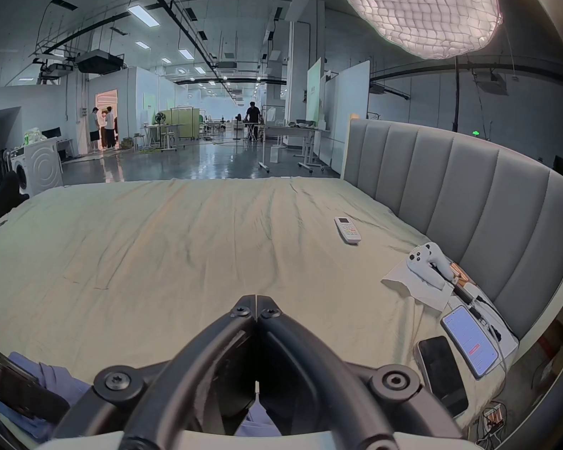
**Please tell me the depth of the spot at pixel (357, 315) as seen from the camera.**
328 millimeters.

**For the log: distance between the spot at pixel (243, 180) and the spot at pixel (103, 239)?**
688 millimeters.

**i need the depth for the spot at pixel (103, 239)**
414 millimeters.

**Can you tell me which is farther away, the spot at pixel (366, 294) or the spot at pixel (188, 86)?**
The spot at pixel (188, 86).

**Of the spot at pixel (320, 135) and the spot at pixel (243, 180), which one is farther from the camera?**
The spot at pixel (320, 135).

